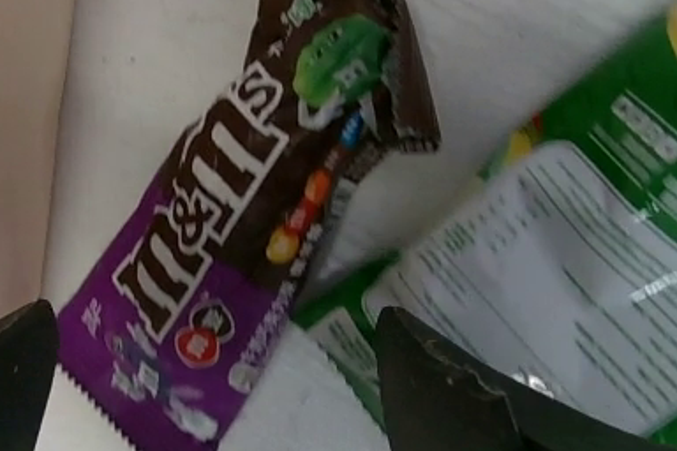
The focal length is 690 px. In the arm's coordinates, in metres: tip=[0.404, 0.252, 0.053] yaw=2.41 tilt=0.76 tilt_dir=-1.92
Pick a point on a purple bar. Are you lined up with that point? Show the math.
Purple bar: pixel (288, 148)
Where the gripper would land if it went straight down: (239, 304)
Gap right in the picture ≈ 0.013 m
Gap up in the picture ≈ 0.037 m
Picture right, in the arm's axes = (cos(yaw), sin(yaw)) = (cos(2.41), sin(2.41)) = (-0.744, 0.668)
Picture up, in the arm's axes = (-sin(yaw), cos(yaw)) = (-0.668, -0.744)
Move = gap right * picture right + gap up * picture up = 0.013 * (-0.744, 0.668) + 0.037 * (-0.668, -0.744) = (-0.034, -0.019) m
Goal = tip + move = (0.404, 0.252) + (-0.034, -0.019) = (0.370, 0.233) m
Distance to move = sqrt((-0.034)^2 + (-0.019)^2) = 0.039 m
Lined up (within 0.02 m)? 0.039 >= 0.02, so no
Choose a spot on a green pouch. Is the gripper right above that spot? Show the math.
Green pouch: pixel (598, 252)
Where the gripper would land if it went straight down: (239, 304)
Gap right in the picture ≈ 0.075 m
Gap up in the picture ≈ 0.018 m
Picture right, in the arm's axes = (cos(yaw), sin(yaw)) = (cos(2.41), sin(2.41)) = (-0.744, 0.668)
Picture up, in the arm's axes = (-sin(yaw), cos(yaw)) = (-0.668, -0.744)
Move = gap right * picture right + gap up * picture up = 0.075 * (-0.744, 0.668) + 0.018 * (-0.668, -0.744) = (-0.068, 0.037) m
Goal = tip + move = (0.404, 0.252) + (-0.068, 0.037) = (0.336, 0.289) m
Distance to move = sqrt((-0.068)^2 + 0.037^2) = 0.077 m
Lined up (within 0.02 m)? 0.077 >= 0.02, so no
